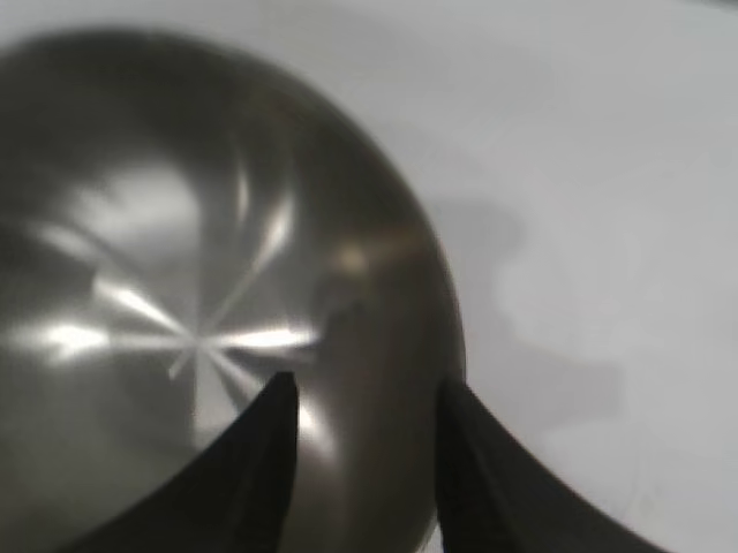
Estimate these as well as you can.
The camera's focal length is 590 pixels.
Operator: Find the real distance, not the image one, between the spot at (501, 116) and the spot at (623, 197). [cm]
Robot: 4.7 cm
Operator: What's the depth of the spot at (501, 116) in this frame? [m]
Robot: 0.194 m
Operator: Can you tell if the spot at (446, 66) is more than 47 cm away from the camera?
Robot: No
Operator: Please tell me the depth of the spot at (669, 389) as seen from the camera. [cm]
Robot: 19.3 cm
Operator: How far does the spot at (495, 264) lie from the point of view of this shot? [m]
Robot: 0.196 m
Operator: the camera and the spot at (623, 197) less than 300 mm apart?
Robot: Yes
